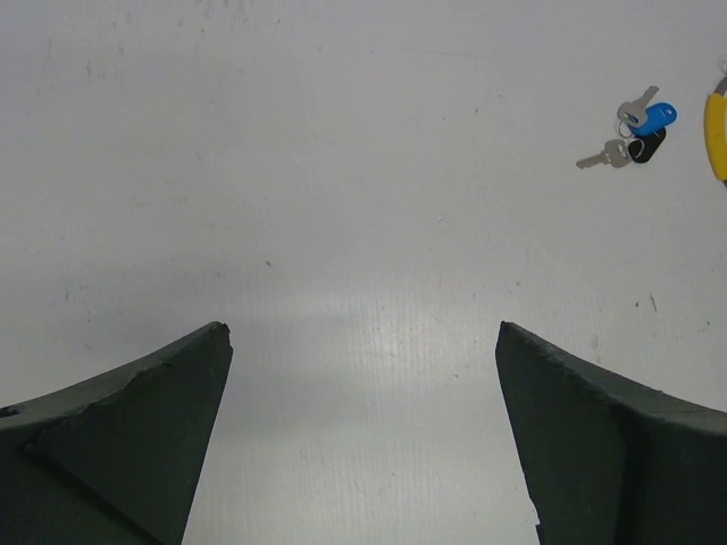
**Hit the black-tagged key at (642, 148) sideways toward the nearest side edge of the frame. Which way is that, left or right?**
right

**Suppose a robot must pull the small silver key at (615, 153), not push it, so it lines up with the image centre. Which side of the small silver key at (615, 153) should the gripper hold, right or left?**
left

